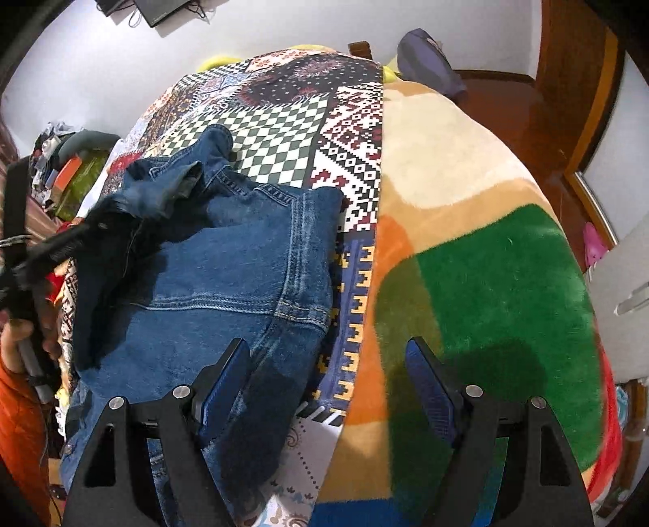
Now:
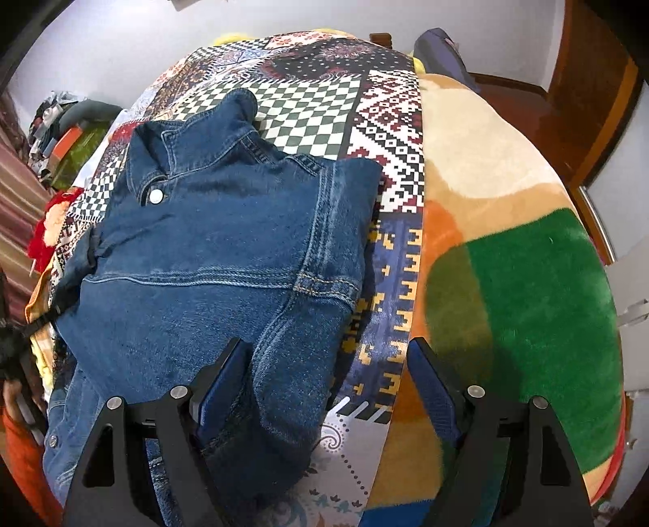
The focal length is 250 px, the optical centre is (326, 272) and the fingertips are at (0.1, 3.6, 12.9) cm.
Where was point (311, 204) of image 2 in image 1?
[284, 236]
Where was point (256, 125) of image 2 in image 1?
[232, 156]
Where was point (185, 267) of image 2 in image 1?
[182, 293]
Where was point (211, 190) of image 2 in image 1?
[195, 222]
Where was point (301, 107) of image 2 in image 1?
[273, 133]
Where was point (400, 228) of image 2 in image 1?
[354, 246]
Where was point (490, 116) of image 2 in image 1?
[452, 119]
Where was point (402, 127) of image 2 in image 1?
[362, 144]
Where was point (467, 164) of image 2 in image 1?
[423, 173]
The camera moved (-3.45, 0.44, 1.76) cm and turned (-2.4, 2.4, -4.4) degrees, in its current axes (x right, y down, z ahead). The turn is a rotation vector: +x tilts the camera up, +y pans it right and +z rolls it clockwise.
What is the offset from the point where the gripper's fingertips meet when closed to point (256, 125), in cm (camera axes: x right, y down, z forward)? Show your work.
In image 1: (232, 156)
Lens distortion: significant, but it mostly cancels in the depth
Corrected for the turn = (232, 156) rotated by (2.4, -2.4, 4.4) degrees = (228, 133)
Disparity in x = 228 - 256 = -28 px
Pixels from centre = 228 - 326 = -98 px
Depth = (focal length × move right - pixels from centre × move ahead) / disparity = (250 × (-3.45) - (-98) × 1.76) / (-28) = (-862.5 - (-172.48)) / (-28) = -690.02 / (-28) = 24.6 cm
Right of the camera ≈ -8.2 cm
Down from the camera ≈ -17.3 cm
Offset = (right, down, depth) - fingertips = (-8.2, -17.3, 24.6) - (0.1, 3.6, 12.9) = (-8.3, -20.9, 11.7) cm
Between the fingers? no
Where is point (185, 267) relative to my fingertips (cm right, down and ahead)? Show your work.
In image 1: (182, 293)
Lens distortion: too large to triangulate
Estimated depth ≈ 15.7 cm
Right of the camera ≈ -10.0 cm
Down from the camera ≈ -0.4 cm
Offset = (right, down, depth) - fingertips = (-10.0, -0.4, 15.7) - (0.1, 3.6, 12.9) = (-10.1, -4.0, 2.8) cm
Between the fingers? no
